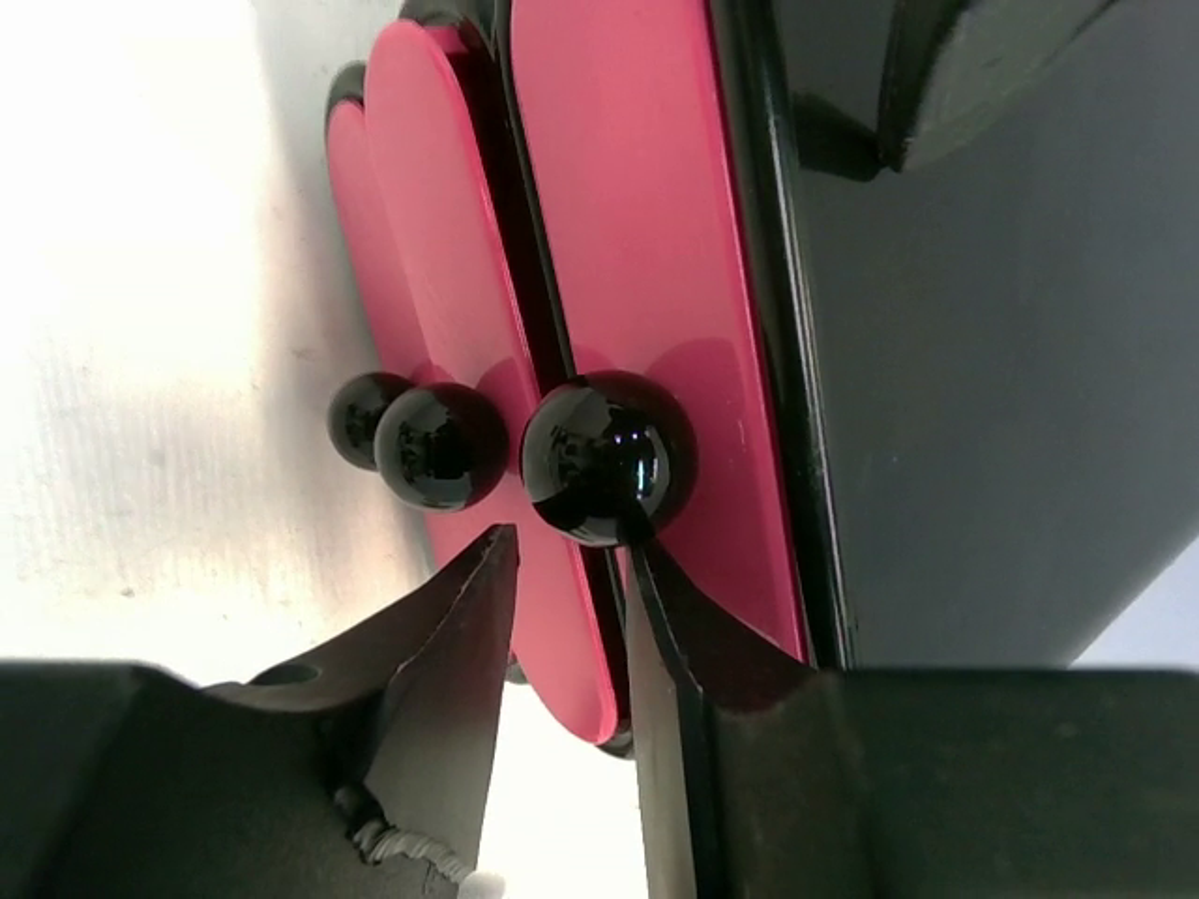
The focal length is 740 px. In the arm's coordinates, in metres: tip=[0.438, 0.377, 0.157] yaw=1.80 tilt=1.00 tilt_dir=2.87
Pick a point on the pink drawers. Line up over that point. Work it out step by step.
Pink drawers: pixel (637, 225)
Spot straight below the gripper: (356, 490)
Offset right in the picture ≈ -0.005 m (measured in the arm's xy plane; from this camera angle, the point appears right of the landing spot)
Offset up in the picture ≈ 0.057 m
Picture right, in the arm's axes = (cos(yaw), sin(yaw)) = (cos(1.80), sin(1.80)) = (-0.227, 0.974)
Picture up, in the arm's axes = (-sin(yaw), cos(yaw)) = (-0.974, -0.227)
Move = offset right × picture right + offset up × picture up = -0.005 × (-0.227, 0.974) + 0.057 × (-0.974, -0.227) = (-0.054, -0.018) m
Goal = tip + move = (0.438, 0.377) + (-0.054, -0.018) = (0.384, 0.359) m
Length of the move = √((-0.054)² + (-0.018)²) = 0.057 m
Lined up before moving (within 0.02 m)? 0.057 ≥ 0.02, so no
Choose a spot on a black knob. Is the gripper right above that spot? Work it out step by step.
Black knob: pixel (596, 459)
Spot straight below the gripper: (356, 490)
Offset right in the picture ≈ -0.011 m (measured in the arm's xy plane; from this camera angle, the point appears right of the landing spot)
Offset up in the picture ≈ 0.018 m
Picture right, in the arm's axes = (cos(yaw), sin(yaw)) = (cos(1.80), sin(1.80)) = (-0.227, 0.974)
Picture up, in the arm's axes = (-sin(yaw), cos(yaw)) = (-0.974, -0.227)
Move = offset right × picture right + offset up × picture up = -0.011 × (-0.227, 0.974) + 0.018 × (-0.974, -0.227) = (-0.015, -0.015) m
Goal = tip + move = (0.438, 0.377) + (-0.015, -0.015) = (0.423, 0.362) m
Length of the move = √((-0.015)² + (-0.015)²) = 0.021 m
Lined up (within 0.02 m)? 0.021 ≥ 0.02, so no
